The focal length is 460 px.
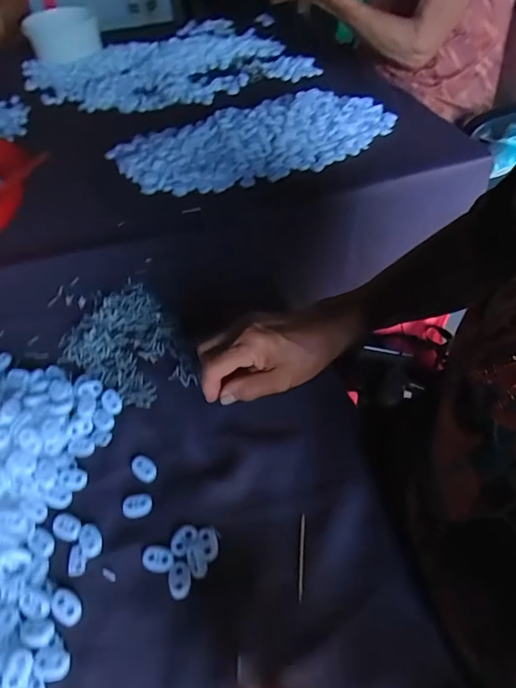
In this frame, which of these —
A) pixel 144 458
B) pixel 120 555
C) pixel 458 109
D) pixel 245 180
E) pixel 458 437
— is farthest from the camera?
pixel 458 109

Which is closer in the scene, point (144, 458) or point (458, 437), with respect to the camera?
point (458, 437)

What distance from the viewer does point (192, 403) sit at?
422mm

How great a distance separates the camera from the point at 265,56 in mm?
991

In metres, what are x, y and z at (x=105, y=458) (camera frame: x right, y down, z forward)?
(-0.128, 0.096, 0.385)

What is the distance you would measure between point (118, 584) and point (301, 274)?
519 millimetres

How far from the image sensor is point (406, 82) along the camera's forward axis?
2.805 ft

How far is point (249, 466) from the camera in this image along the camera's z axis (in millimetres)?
374

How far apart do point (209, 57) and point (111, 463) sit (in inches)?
36.65

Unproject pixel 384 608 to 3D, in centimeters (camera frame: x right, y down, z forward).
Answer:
(8.5, 17.7, 30.7)

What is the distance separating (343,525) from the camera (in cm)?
34.4

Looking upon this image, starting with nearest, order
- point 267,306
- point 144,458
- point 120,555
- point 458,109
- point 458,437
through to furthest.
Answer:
point 458,437 → point 120,555 → point 144,458 → point 267,306 → point 458,109

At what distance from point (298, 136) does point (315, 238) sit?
16.7 centimetres

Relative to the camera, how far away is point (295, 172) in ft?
2.247

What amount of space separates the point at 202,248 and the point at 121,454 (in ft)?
1.133

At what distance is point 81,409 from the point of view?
40.3 cm

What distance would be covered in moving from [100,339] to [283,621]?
11.85 inches

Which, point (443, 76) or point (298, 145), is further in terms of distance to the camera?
point (443, 76)

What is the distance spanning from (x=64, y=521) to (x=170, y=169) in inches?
20.38

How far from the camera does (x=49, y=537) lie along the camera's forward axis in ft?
1.121

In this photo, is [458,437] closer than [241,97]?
Yes

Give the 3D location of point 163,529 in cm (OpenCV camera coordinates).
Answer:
(-7.1, 13.9, 34.3)

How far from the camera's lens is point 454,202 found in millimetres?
706
